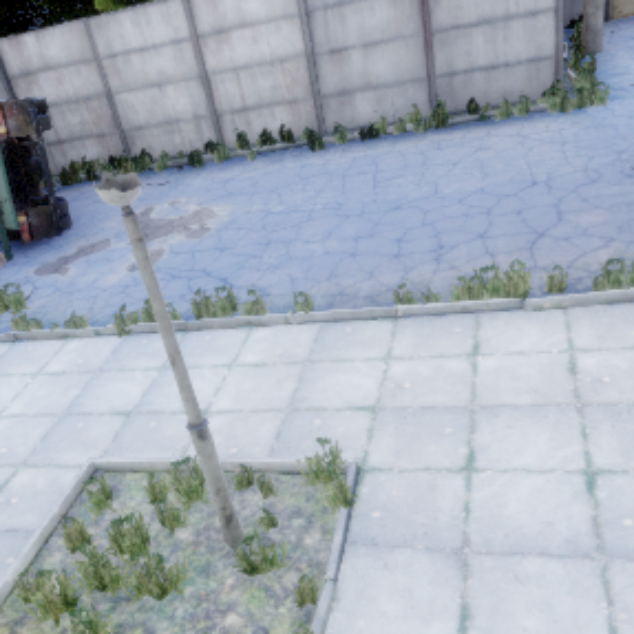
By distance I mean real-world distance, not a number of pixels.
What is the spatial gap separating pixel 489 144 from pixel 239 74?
22.1 feet

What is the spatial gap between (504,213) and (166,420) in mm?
6612

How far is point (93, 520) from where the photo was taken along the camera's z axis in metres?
6.74

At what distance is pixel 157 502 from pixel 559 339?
4.82m

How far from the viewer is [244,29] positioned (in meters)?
17.7

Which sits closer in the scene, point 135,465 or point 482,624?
point 482,624

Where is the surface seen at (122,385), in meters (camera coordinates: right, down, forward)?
(-2.57, 0.92, 9.05)

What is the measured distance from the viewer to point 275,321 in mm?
9735

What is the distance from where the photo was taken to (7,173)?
14.1 meters

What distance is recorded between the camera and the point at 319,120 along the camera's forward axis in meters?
18.3

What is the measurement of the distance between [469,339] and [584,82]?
1047 cm

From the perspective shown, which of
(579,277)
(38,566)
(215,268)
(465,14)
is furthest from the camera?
(465,14)

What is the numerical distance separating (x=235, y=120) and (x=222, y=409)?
12.3m

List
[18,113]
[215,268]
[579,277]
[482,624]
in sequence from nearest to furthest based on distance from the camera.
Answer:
[482,624], [579,277], [215,268], [18,113]

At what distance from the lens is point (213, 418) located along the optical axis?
26.2 feet

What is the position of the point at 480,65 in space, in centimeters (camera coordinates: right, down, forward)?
(362, -561, 1709)

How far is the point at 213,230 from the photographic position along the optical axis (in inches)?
541

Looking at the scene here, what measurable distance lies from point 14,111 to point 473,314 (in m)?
10.3

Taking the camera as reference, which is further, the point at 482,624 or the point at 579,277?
the point at 579,277

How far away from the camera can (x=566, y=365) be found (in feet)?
25.4

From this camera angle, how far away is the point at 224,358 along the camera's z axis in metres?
9.19

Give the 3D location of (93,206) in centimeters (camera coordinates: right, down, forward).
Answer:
(-542, -260, 1697)

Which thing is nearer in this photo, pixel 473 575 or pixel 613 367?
pixel 473 575
